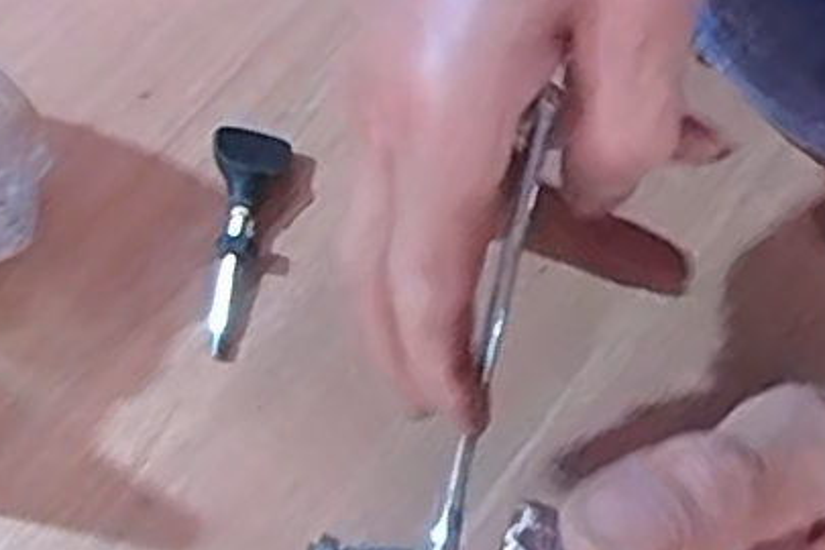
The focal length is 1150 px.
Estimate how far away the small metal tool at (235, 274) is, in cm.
36.1
